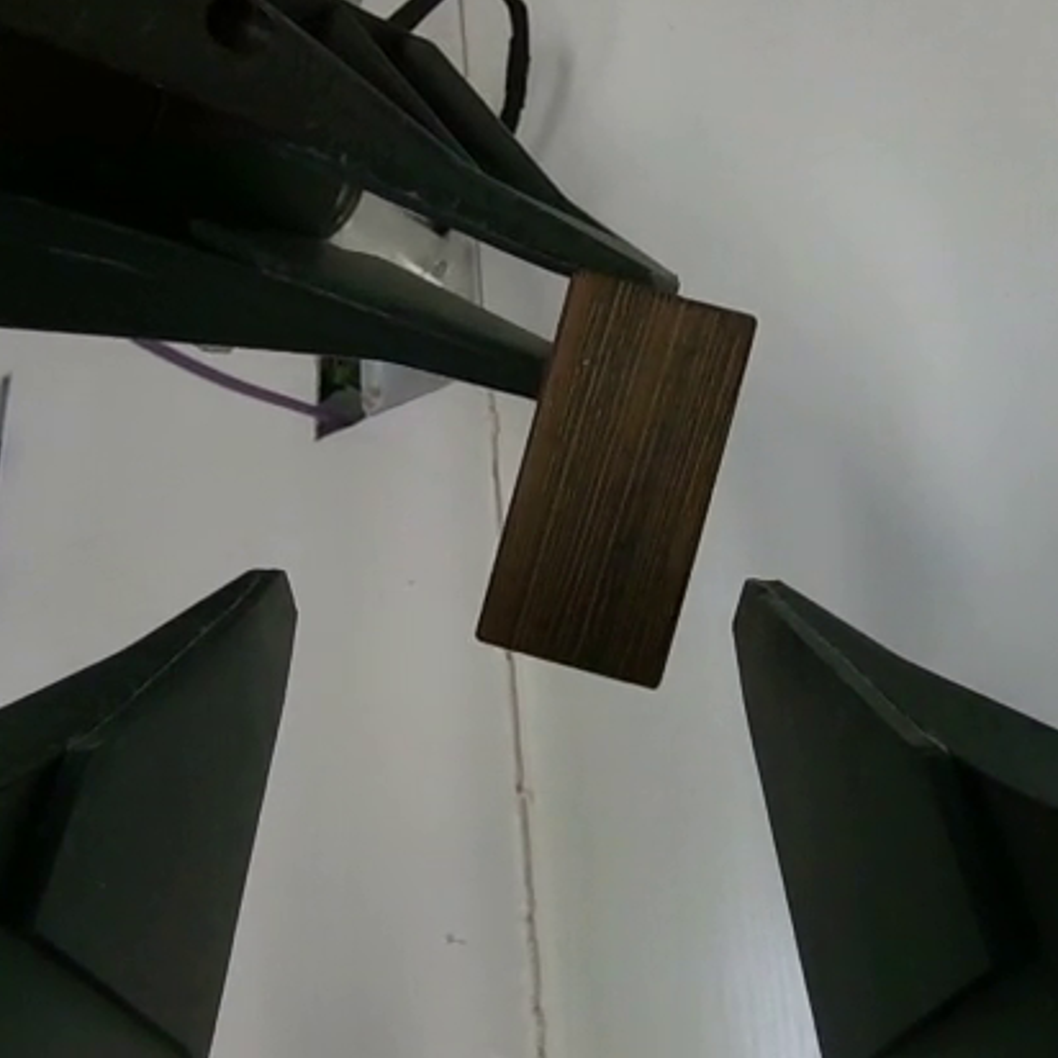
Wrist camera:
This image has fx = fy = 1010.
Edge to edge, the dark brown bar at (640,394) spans 2.9 centimeters.
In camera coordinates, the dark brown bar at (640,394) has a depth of 15.7 centimeters.
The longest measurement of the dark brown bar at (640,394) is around 5.9 centimeters.
